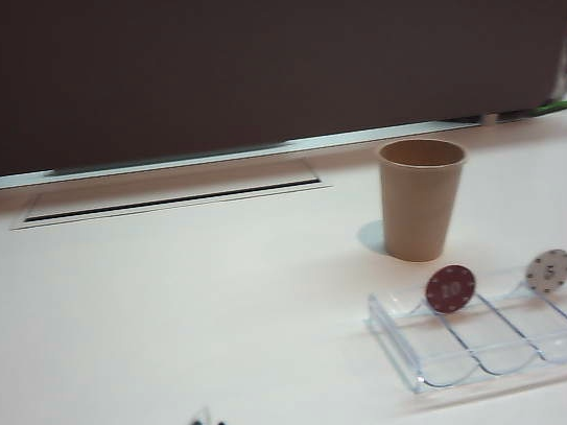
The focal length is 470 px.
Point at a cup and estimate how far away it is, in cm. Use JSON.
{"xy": [419, 169], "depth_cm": 37.3}
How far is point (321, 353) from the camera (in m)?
0.331
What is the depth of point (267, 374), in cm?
31.8
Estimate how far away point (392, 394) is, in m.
0.294
